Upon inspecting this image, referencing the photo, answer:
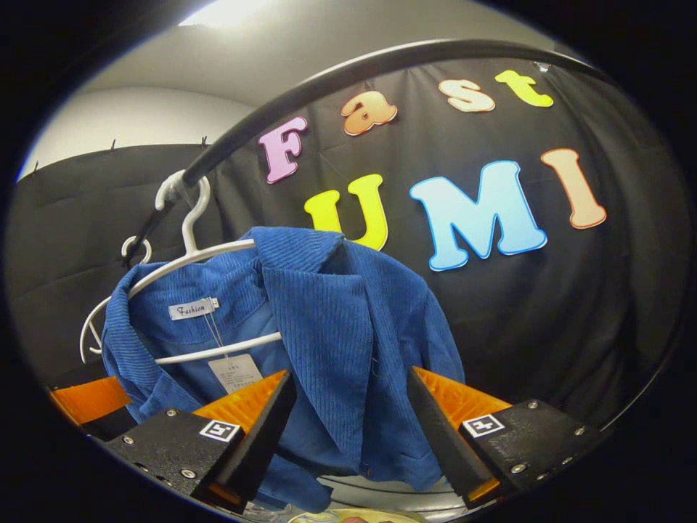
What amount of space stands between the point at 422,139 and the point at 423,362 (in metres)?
0.752

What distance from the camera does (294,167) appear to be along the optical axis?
925 mm

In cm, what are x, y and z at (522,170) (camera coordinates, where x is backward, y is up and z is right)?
(-49.5, 31.7, 52.3)

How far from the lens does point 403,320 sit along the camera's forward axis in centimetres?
20.6

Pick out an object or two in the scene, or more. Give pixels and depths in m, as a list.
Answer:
- corduroy shirt (318,327): 0.167 m

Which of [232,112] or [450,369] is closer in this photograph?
[450,369]

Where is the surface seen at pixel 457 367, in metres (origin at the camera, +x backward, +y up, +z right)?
(-0.227, -0.143, 0.130)

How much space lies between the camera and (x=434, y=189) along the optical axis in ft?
2.114

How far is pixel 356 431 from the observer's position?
0.175 meters

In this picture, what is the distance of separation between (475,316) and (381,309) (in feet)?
1.901

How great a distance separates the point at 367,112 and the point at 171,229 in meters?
1.047

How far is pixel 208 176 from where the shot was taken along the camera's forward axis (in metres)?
1.063

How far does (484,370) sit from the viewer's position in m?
0.588

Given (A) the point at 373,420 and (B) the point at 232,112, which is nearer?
(A) the point at 373,420

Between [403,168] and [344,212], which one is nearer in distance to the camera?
[403,168]

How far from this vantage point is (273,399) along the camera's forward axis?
0.334 feet

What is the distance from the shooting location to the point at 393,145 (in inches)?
27.94

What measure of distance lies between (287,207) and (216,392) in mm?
896
